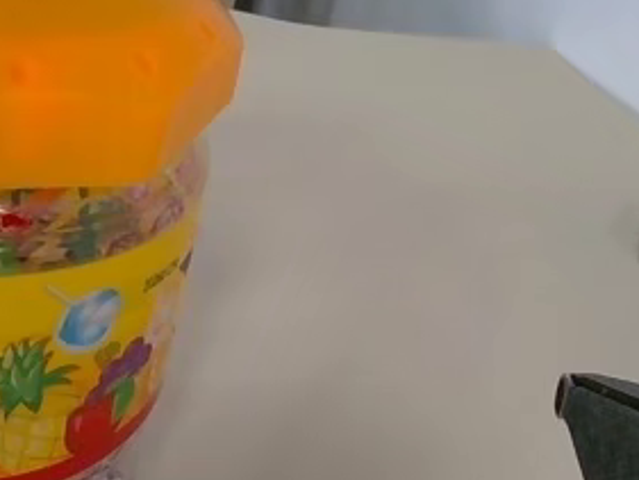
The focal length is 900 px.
Is the point at (85,451) set back farther from the camera than the point at (146,126)? (yes/no)
yes
Which one is more in the foreground, the point at (153,342) or the point at (112,280)?
The point at (112,280) sits closer.
In this picture, how far from the camera is the point at (21,333) (cm)?
I'd say 19.5 cm.
Depth of the point at (53,433) from the viewer (cm)?
That's 21.9 cm.
For this image, is the point at (46,294) less than 8.5 cm away from the camera? (yes/no)
no
Distance from the point at (85,451) to the point at (112,280) (cm)?
About 5.8 cm, straight-line.
Can you measure the point at (21,333) to the point at (46,294) (cm)?
Best guess: 1.2 cm.
